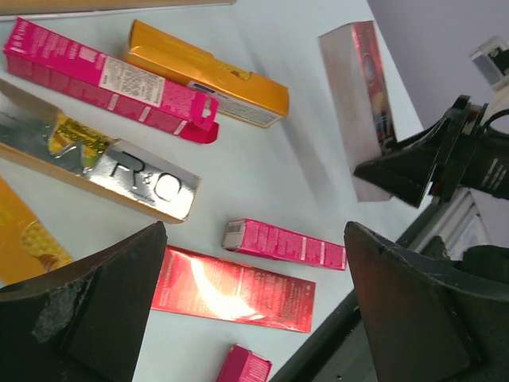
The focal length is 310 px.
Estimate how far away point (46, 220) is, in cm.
26.1
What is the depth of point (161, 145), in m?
0.331
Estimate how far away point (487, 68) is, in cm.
28.4
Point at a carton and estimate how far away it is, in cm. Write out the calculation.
Position in the image: (251, 99)
Endpoints: (128, 43), (286, 114)
Span in pixels = √((286 - 128)² + (114 - 43)²) = 173 px
True span ≈ 18.4 cm
Depth = focal length × true span / span in pixels = 310 × 18.4 / 173 = 33.0 cm
